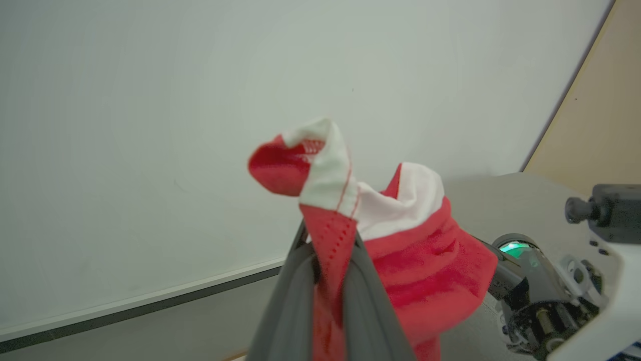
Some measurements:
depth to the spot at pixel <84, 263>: 48 centimeters
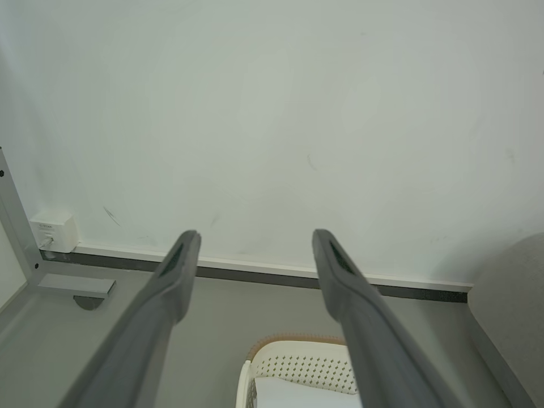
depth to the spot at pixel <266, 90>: 54 centimeters
